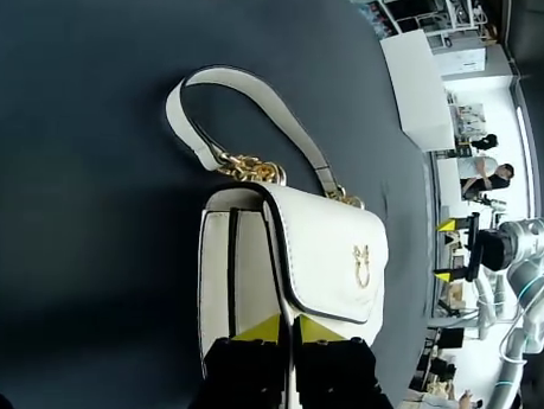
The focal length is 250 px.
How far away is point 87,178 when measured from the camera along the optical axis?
106 mm

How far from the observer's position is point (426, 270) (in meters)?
0.81

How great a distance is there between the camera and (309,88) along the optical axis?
269 mm

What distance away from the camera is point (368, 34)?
0.52m

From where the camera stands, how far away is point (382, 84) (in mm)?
525

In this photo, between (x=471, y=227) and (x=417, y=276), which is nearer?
(x=471, y=227)

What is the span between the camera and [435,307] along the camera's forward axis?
1259 mm

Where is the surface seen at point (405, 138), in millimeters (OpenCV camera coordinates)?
(390, -206, 651)

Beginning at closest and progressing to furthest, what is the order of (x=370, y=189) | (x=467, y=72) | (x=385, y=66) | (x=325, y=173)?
1. (x=325, y=173)
2. (x=370, y=189)
3. (x=385, y=66)
4. (x=467, y=72)

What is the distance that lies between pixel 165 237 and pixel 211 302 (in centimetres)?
4.7

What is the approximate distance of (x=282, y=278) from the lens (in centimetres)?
11.3

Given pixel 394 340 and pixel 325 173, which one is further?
pixel 394 340

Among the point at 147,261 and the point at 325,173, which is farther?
the point at 325,173

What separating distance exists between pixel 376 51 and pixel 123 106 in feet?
2.19

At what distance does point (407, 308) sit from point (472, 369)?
4844 mm

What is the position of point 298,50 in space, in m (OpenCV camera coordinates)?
(0.028, -0.186, 0.260)

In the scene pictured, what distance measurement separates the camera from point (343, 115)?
12.85 inches

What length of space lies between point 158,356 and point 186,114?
0.482 feet

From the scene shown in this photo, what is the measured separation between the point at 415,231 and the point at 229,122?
26.25 inches

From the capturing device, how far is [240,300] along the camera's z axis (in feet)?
0.42

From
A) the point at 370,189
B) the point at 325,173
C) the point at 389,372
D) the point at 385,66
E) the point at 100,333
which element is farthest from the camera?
the point at 385,66

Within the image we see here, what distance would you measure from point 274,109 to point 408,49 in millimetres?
648

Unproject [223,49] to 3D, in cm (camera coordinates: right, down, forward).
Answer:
(-4.2, -13.1, 17.9)
